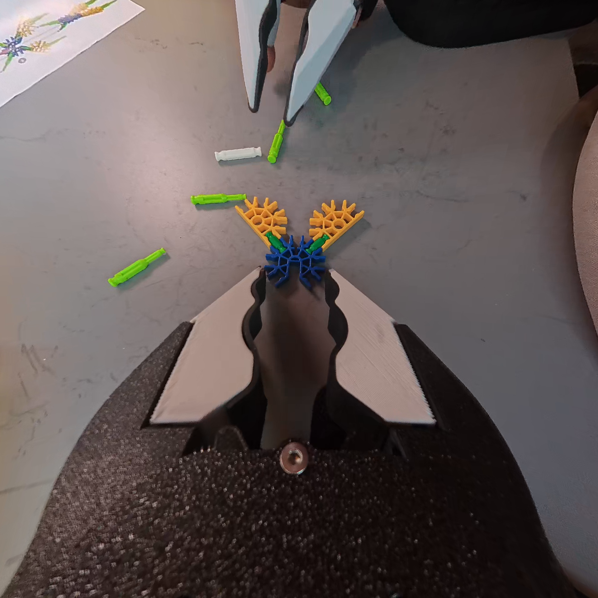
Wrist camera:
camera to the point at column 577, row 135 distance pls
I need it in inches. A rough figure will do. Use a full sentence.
The distance between the lens and the point at column 577, row 135 is 7 inches.
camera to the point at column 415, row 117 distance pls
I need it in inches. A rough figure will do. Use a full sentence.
The distance between the lens and the point at column 415, row 117 is 8 inches.
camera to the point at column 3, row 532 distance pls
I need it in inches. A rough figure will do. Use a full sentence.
The distance between the lens and the point at column 3, row 532 is 5 inches.
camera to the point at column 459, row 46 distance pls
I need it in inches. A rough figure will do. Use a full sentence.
The distance between the lens and the point at column 459, row 46 is 8 inches.
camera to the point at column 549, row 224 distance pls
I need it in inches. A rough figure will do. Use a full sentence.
The distance between the lens and the point at column 549, row 224 is 6 inches.
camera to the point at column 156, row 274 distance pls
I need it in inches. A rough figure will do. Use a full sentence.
The distance between the lens and the point at column 156, row 274 is 6 inches.
